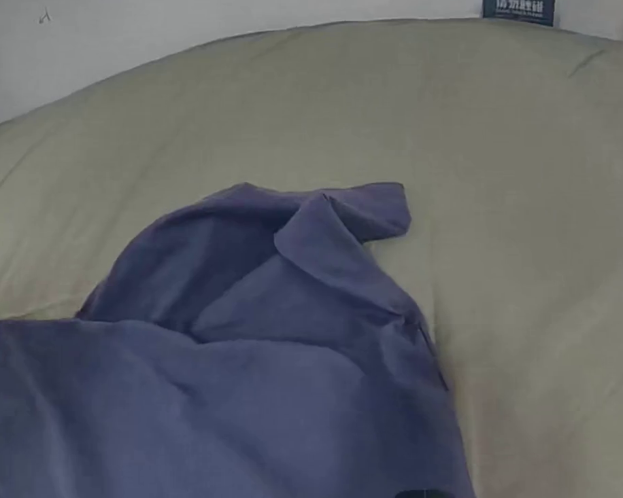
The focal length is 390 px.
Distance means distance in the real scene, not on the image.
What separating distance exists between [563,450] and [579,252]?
125 mm

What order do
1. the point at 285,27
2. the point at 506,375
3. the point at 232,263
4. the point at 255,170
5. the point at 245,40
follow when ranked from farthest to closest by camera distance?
the point at 285,27 → the point at 245,40 → the point at 255,170 → the point at 232,263 → the point at 506,375

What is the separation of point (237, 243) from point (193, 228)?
0.028 meters

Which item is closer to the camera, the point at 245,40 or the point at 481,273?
the point at 481,273

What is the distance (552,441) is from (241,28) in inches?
41.00

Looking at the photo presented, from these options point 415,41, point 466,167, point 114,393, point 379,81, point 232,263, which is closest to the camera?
point 114,393

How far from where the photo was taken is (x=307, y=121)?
374 mm

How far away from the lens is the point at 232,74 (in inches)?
22.48

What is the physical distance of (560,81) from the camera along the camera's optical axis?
1.263ft

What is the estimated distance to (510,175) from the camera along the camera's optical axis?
0.838 ft

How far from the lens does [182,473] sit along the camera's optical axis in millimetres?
156

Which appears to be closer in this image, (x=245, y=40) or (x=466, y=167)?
(x=466, y=167)

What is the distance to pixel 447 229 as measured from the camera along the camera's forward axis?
22.6 cm

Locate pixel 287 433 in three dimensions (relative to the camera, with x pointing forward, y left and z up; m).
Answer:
(0.156, 0.014, -0.078)

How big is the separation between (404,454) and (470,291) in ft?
0.311

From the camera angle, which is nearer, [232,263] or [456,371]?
[456,371]

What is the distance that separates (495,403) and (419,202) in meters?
0.145

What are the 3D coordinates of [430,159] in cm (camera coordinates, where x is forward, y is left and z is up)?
(28.5, -8.8, 7.1)

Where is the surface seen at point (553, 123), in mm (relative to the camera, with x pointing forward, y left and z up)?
(305, -214, 129)

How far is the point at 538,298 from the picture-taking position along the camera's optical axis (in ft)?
0.581

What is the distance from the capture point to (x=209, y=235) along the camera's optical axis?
23.0 centimetres

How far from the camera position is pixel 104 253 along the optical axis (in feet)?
0.941

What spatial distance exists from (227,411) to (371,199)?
0.156 m
